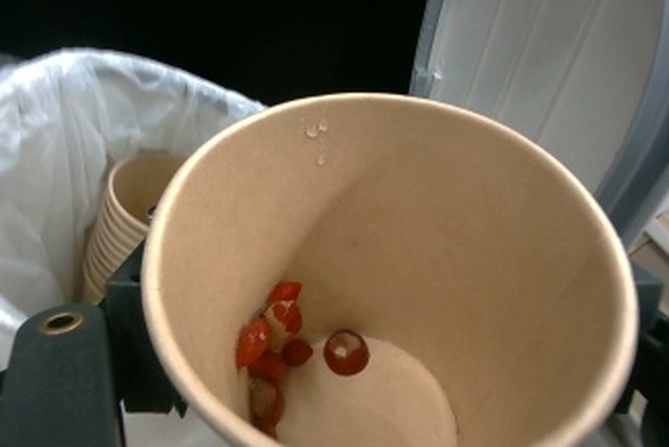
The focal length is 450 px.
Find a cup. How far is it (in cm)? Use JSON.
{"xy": [373, 196], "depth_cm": 11.8}
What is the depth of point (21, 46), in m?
1.054
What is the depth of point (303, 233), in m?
0.123
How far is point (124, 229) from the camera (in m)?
0.248
